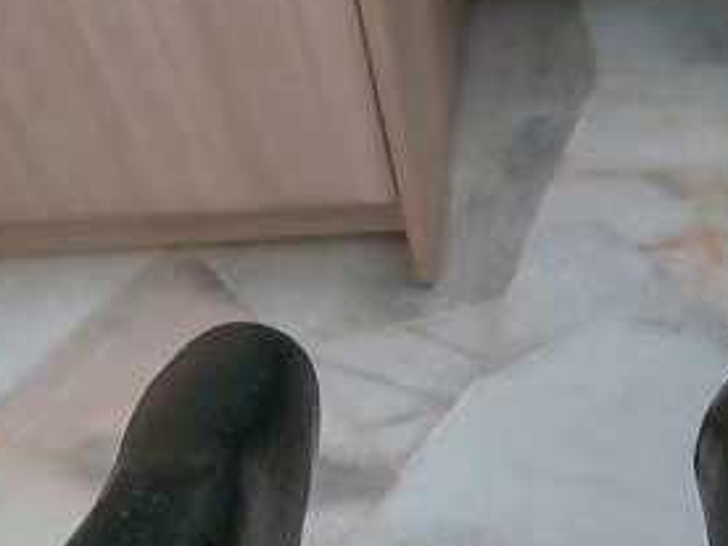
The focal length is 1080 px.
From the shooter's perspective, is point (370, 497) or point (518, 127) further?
point (518, 127)

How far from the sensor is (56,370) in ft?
2.821

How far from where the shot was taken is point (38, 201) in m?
0.843

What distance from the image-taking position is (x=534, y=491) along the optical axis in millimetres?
711

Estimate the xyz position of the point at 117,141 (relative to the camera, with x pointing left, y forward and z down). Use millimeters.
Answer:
(175, 787, -93)

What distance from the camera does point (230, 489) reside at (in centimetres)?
7.3

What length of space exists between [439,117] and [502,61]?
197mm

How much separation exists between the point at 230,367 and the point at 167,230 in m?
0.800

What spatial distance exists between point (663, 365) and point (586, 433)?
82 mm

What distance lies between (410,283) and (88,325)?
0.868 ft

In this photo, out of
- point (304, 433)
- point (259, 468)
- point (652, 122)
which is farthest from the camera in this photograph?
point (652, 122)

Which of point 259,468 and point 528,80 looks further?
point 528,80

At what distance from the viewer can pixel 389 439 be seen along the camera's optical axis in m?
0.761

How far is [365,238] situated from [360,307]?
0.074 metres

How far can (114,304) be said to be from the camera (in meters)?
0.899

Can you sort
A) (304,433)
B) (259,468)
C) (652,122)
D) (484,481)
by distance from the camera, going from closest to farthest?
(259,468), (304,433), (484,481), (652,122)

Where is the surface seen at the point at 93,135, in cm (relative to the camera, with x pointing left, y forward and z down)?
(19.2, 78.5, -9.6)

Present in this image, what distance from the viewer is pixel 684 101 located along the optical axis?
955 millimetres

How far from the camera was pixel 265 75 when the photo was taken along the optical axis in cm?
72.6

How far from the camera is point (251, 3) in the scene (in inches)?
27.02

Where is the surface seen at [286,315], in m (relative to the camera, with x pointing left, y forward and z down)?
(0.062, 0.858, 0.034)

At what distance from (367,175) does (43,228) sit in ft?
0.912

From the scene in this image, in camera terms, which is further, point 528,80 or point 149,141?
point 528,80
